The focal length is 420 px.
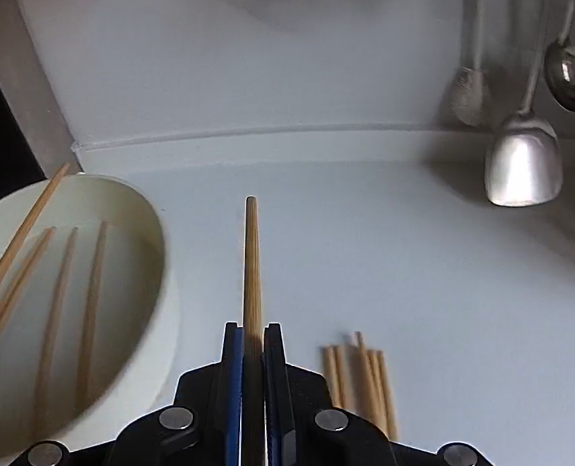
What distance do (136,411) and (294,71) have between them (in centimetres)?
34.8

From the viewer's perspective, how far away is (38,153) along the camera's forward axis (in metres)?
0.408

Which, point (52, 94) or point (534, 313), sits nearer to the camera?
point (534, 313)

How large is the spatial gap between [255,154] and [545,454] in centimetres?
41.5

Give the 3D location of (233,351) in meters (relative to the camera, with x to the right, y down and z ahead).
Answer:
(-0.014, 0.032, 0.108)

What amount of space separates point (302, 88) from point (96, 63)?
232 mm

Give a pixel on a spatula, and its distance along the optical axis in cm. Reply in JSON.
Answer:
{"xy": [524, 162], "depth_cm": 35.2}

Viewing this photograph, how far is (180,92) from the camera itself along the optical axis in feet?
1.413

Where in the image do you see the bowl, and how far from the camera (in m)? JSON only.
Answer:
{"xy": [154, 323], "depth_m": 0.240}

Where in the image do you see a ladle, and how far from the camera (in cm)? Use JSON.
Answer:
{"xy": [567, 68], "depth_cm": 30.1}

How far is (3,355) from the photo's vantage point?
0.286 metres

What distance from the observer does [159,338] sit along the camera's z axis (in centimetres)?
25.5

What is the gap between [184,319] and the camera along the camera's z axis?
0.336 metres

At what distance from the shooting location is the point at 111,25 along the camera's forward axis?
371 millimetres

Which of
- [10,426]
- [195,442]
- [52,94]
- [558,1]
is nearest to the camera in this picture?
[195,442]

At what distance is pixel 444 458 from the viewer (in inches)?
2.64

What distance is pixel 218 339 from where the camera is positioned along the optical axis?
0.321m

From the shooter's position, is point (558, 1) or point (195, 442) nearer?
point (195, 442)

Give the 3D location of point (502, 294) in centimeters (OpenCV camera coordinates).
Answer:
(18.8, 5.2, 32.4)

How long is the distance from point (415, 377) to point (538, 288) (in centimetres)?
14.9
